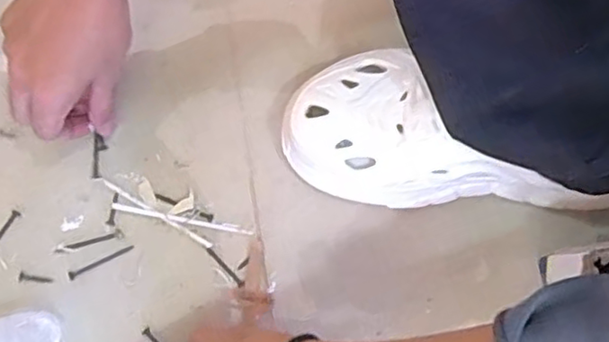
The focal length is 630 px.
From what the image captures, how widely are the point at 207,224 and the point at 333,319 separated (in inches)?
4.58

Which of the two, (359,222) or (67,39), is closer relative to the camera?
(67,39)

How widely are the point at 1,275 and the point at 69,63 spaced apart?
0.17 meters

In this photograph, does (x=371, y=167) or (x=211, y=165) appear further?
(x=211, y=165)

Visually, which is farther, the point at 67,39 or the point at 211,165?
the point at 211,165

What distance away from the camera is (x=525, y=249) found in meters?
0.46

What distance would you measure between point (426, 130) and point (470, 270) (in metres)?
0.12

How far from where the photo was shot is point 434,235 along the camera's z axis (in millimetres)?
474

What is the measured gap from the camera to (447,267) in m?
0.47

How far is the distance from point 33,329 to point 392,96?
286 mm

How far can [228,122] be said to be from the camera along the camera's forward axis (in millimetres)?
498

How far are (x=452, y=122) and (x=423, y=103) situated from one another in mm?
41

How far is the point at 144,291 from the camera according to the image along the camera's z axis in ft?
1.56

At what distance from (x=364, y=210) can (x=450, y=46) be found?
0.16 m

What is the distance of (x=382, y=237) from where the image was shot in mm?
475

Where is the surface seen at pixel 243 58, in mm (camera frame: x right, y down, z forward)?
(-48, -90, 508)

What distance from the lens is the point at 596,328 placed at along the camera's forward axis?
0.26 m

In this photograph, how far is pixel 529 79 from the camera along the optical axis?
35.6 centimetres

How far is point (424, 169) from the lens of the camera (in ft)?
1.39

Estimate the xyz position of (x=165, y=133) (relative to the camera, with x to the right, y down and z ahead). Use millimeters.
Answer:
(-106, -29, 495)

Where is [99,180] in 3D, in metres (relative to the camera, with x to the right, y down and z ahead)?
(-0.152, 0.007, 0.487)
